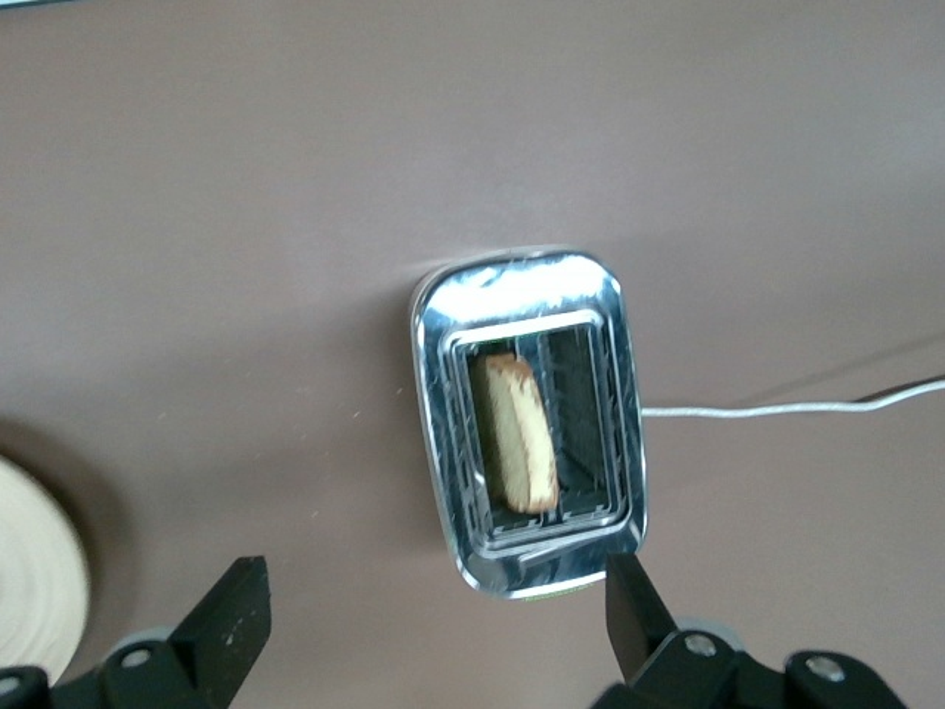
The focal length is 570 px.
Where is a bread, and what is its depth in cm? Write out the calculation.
Position in the image: (510, 412)
Edge pixels: (503, 353), (527, 513)
Size in the image = √((527 − 503)² + (513 − 353)²) = 162 px
Real size ≈ 10.7 cm
Distance = focal length × real size / size in the image = 570 × 10.7 / 162 = 37.6 cm
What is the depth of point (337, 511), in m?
0.575
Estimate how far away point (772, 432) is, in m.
0.630
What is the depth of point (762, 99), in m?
0.583
